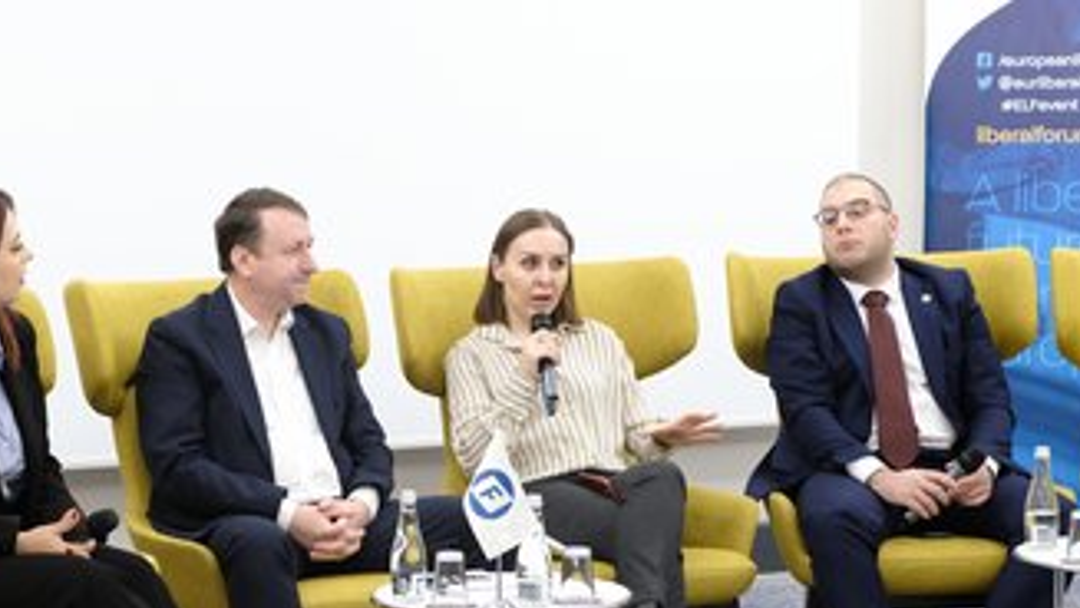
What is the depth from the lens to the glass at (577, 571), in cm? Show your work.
Edges: (575, 545), (575, 603)
True size parallel to the image plane ~ 10.7 cm
Size in pixels = 603 - 545 = 58 px
Focal length ~ 3190 px
Distance from the camera = focal length * true size / size in pixels = 3190 * 10.7 / 58 = 588.5 cm
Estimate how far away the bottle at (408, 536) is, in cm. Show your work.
Edges: (408, 489), (408, 595)
True size parallel to the image plane ~ 19.9 cm
Size in pixels = 595 - 489 = 106 px
Distance from the camera = focal length * true size / size in pixels = 3190 * 19.9 / 106 = 598.9 cm
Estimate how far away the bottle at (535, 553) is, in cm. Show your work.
Edges: (533, 493), (533, 601)
True size parallel to the image plane ~ 20.1 cm
Size in pixels = 601 - 493 = 108 px
Distance from the camera = focal length * true size / size in pixels = 3190 * 20.1 / 108 = 593.7 cm
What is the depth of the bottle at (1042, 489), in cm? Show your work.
Edges: (1043, 445), (1043, 546)
True size parallel to the image plane ~ 20.7 cm
Size in pixels = 546 - 445 = 101 px
Distance from the camera = focal length * true size / size in pixels = 3190 * 20.7 / 101 = 653.8 cm
